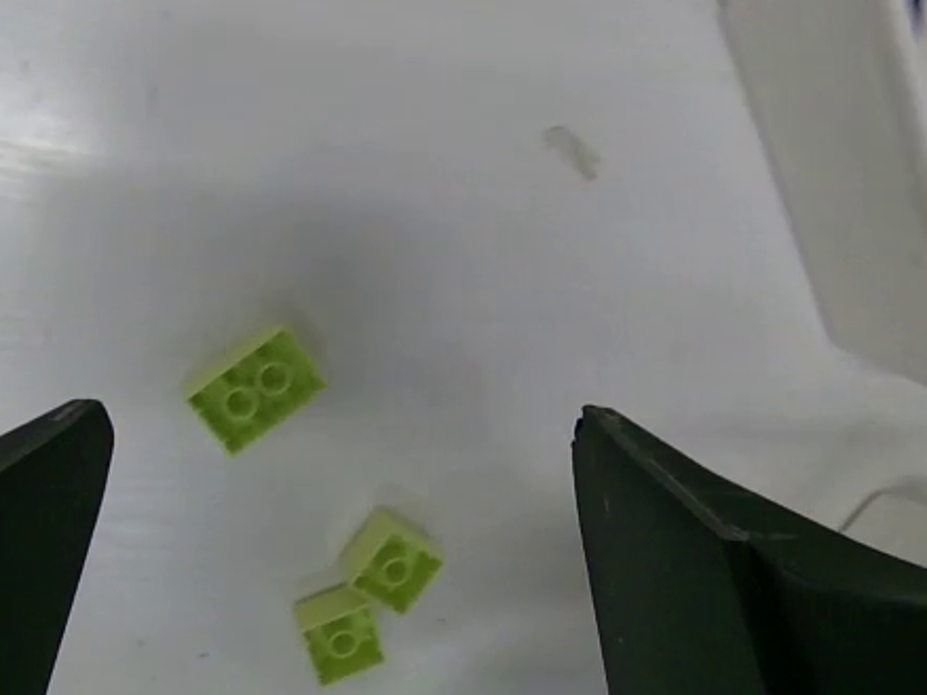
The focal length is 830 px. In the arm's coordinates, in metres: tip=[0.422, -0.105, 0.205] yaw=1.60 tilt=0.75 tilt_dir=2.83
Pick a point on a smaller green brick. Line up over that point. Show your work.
Smaller green brick: pixel (391, 560)
Spot straight below the gripper: (208, 288)
Error right in the picture ≈ 0.072 m
Error up in the picture ≈ -0.117 m
Picture right, in the arm's axes = (cos(yaw), sin(yaw)) = (cos(1.60), sin(1.60)) = (-0.029, 1.000)
Picture up, in the arm's axes = (-sin(yaw), cos(yaw)) = (-1.000, -0.029)
Move = error right × picture right + error up × picture up = 0.072 × (-0.029, 1.000) + (-0.117) × (-1.000, -0.029) = (0.115, 0.075) m
New position = tip + move = (0.422, -0.105) + (0.115, 0.075) = (0.537, -0.030) m
Distance to move = √(0.115² + 0.075²) = 0.137 m
Lined up before moving (within 0.02 m)? 0.137 ≥ 0.02, so no
